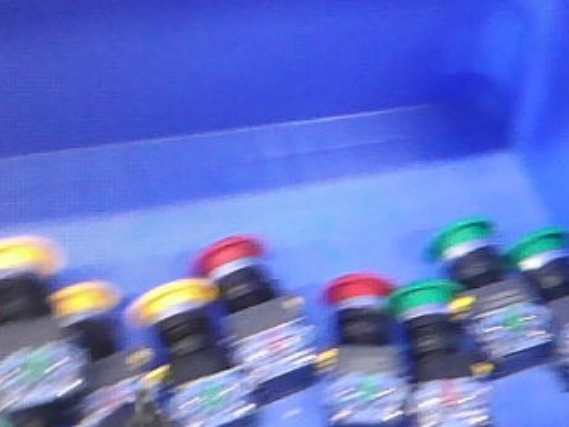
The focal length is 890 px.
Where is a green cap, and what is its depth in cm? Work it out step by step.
Position in the image: (471, 229)
Opposite edges: (426, 250), (489, 221)
Size in pixels = sqrt((489 - 426)^2 + (250 - 221)^2) = 69 px
Actual size ≈ 3.5 cm
Distance from the camera = focal length * actual size / size in pixels = 890 * 3.5 / 69 = 45.1 cm
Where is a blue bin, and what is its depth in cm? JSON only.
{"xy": [135, 59], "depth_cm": 44.8}
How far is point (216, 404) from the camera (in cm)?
39.1
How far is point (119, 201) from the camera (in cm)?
47.5
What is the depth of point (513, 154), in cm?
52.8
